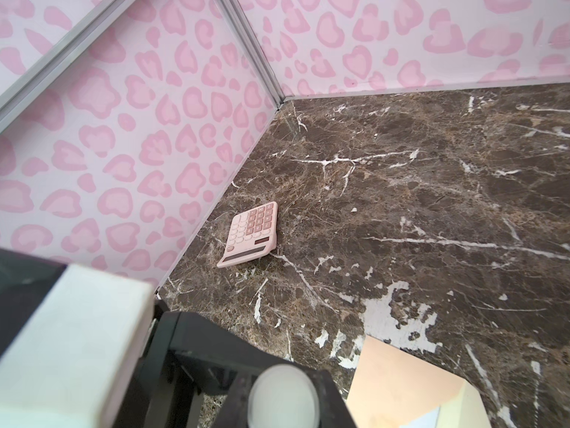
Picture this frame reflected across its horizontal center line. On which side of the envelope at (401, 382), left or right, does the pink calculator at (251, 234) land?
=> left
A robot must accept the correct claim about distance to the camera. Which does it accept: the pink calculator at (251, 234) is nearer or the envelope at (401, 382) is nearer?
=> the envelope is nearer
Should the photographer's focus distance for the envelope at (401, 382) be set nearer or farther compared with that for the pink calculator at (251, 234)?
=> nearer
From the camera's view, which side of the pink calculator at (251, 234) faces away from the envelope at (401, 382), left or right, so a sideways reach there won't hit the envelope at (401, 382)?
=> left
